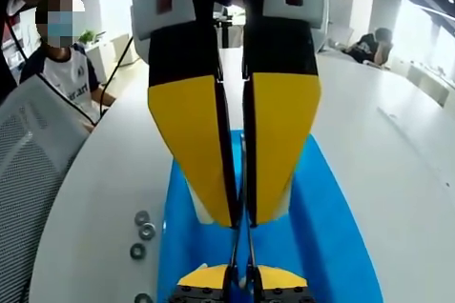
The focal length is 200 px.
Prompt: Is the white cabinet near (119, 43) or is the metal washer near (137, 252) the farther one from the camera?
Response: the white cabinet

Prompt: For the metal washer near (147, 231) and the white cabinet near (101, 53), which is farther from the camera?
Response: the white cabinet

